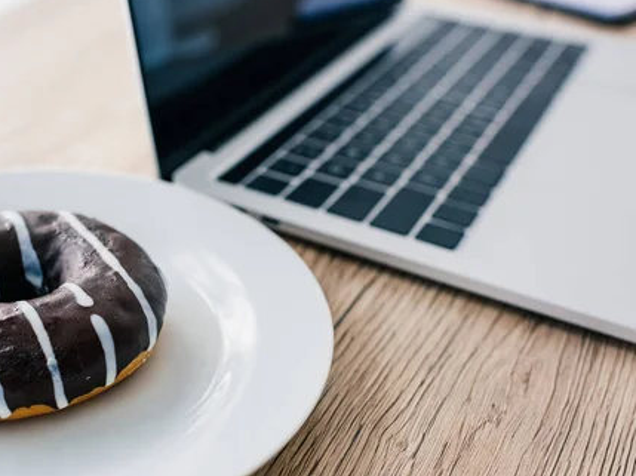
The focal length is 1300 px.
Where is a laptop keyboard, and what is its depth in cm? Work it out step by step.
Location: (415, 132)
Endpoints: (226, 183), (581, 52)
Size in pixels = sqrt((581 - 226)^2 + (183 - 52)^2) = 378 px
True size: about 16.0 cm
Distance = focal length * true size / size in pixels = 1300 * 16.0 / 378 = 55.0 cm
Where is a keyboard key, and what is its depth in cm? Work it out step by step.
Location: (403, 211)
Endpoints: (377, 227), (429, 194)
Size in pixels = sqrt((429 - 377)^2 + (227 - 194)^2) = 62 px
True size: about 2.3 cm
Distance = focal length * true size / size in pixels = 1300 * 2.3 / 62 = 48.2 cm
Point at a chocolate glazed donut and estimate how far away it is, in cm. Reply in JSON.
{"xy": [15, 316], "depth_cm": 37.8}
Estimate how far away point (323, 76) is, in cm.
60.4
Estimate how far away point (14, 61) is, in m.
0.650
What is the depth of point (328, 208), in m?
0.489
